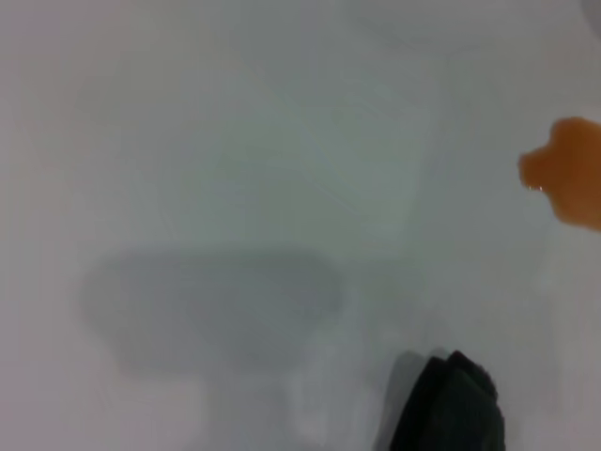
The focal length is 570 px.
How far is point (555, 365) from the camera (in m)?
0.23
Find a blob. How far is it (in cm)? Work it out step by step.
Location: (573, 183)
Endpoints: (559, 119), (559, 219)
Size in pixels = 219 - 119 = 100 px
Actual size ~ 4.8 cm
Distance from the camera = focal length * actual size / size in pixels = 570 * 4.8 / 100 = 27.4 cm
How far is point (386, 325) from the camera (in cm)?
23.7
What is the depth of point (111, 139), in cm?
25.8
